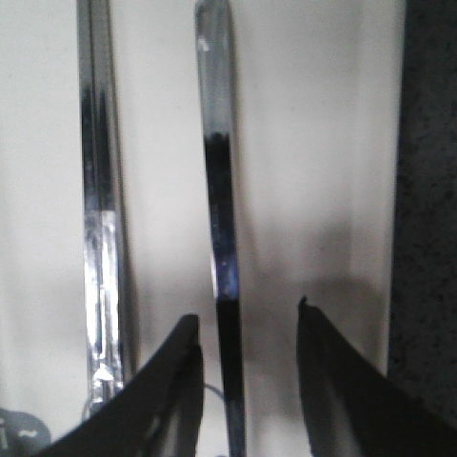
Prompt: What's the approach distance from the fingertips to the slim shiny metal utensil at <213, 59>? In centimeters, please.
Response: 4 cm

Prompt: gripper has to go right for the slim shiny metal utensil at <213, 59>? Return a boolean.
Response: False

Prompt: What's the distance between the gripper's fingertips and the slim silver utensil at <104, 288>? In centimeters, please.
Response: 5 cm

